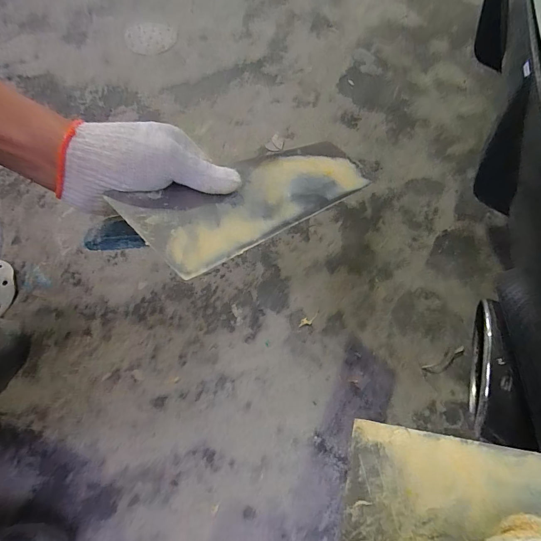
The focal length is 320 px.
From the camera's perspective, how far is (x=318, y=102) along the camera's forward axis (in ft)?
2.704

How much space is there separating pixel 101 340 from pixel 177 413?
0.187 metres

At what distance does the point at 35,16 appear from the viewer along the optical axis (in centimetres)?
97.7

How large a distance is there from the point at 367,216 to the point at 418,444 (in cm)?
55.7

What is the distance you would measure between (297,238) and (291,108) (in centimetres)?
38.1

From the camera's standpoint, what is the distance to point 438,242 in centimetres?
66.5

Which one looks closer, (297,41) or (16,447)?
(16,447)

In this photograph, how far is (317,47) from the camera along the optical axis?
922 millimetres

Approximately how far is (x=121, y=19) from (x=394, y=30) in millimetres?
801

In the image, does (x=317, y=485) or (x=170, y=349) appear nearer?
(x=317, y=485)

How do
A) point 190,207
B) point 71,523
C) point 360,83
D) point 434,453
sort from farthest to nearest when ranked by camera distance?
point 360,83 → point 71,523 → point 190,207 → point 434,453

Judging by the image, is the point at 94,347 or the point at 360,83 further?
the point at 360,83

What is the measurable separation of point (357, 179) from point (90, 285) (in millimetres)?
522

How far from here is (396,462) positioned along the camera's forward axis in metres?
0.197

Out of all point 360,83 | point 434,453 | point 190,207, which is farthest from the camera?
point 360,83

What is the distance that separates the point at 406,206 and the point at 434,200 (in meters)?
0.064

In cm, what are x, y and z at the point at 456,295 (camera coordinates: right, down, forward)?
(35.9, 4.8, 62.4)

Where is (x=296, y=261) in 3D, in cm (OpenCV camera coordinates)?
(5.3, -1.9, 64.6)

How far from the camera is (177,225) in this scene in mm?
246

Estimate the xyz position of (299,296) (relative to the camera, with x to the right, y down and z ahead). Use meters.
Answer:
(0.055, 0.050, 0.619)

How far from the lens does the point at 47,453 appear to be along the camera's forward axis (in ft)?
1.674

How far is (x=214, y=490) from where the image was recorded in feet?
1.615

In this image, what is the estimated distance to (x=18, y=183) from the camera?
679 mm
